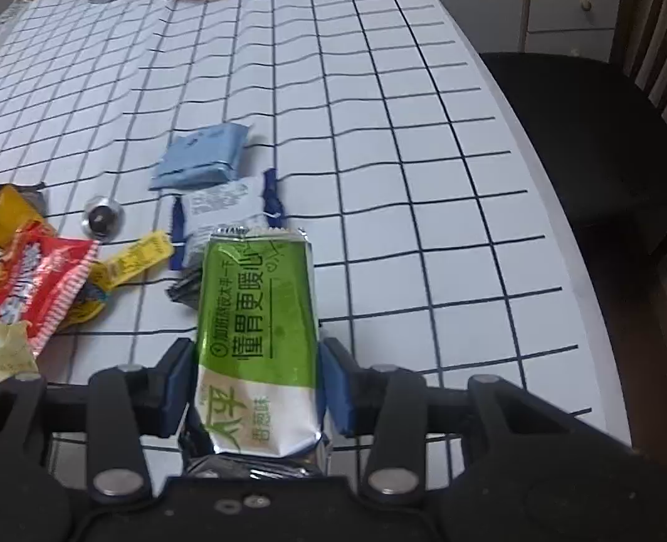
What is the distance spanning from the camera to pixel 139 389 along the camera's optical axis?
3.76 inches

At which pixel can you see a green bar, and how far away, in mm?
(255, 333), 145 mm

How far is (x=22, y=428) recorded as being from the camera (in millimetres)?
63

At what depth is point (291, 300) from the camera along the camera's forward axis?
0.514 feet

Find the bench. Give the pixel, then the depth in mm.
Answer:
[393,137], 347 mm

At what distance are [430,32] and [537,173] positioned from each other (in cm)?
20.2

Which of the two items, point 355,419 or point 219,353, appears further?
point 219,353

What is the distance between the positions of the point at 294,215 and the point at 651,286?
0.96 meters

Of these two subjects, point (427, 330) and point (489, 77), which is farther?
point (489, 77)

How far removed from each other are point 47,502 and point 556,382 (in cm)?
25.4

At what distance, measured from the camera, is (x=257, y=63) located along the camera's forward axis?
0.42 metres

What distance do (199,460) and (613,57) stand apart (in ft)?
3.72

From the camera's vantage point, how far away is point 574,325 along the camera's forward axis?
0.832 feet

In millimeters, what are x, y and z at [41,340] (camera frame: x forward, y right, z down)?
(251, -182, 47)

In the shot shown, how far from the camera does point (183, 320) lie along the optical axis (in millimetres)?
285

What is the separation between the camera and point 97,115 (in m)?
0.42

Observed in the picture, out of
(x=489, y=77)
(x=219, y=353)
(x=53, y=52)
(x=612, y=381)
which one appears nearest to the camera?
(x=219, y=353)

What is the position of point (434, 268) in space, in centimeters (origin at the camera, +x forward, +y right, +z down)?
(28.5, 6.2, -0.1)

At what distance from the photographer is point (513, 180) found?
1.023 feet
